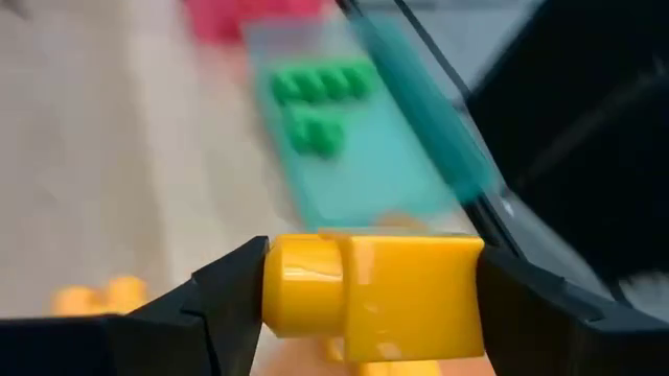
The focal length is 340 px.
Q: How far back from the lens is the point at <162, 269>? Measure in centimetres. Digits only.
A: 28.4
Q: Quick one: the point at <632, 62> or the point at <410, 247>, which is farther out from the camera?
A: point at <632, 62>
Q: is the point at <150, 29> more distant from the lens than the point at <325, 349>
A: Yes.
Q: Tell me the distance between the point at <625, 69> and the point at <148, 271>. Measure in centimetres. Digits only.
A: 135.8
